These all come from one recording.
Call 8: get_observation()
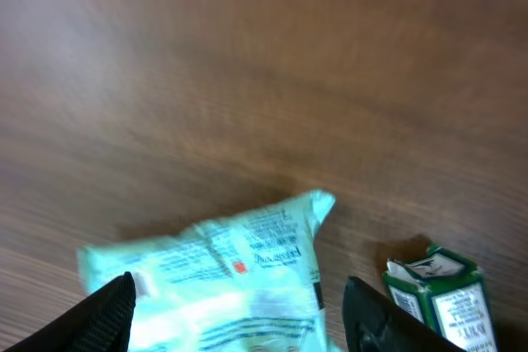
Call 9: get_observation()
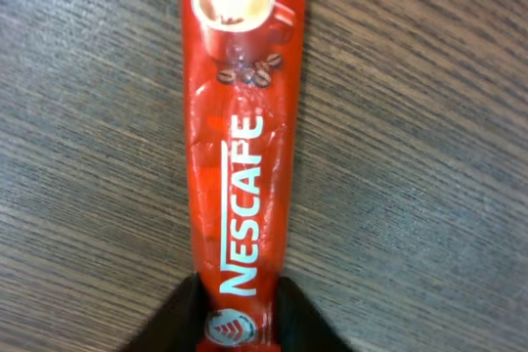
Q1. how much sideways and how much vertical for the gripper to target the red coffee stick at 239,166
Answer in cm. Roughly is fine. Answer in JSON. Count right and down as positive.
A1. {"right_cm": 0, "down_cm": -4}

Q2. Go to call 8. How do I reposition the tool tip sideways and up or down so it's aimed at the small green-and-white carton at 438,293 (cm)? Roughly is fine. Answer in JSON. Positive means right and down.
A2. {"right_cm": 8, "down_cm": 3}

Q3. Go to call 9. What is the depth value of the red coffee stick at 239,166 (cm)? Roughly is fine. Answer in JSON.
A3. {"result_cm": 8}

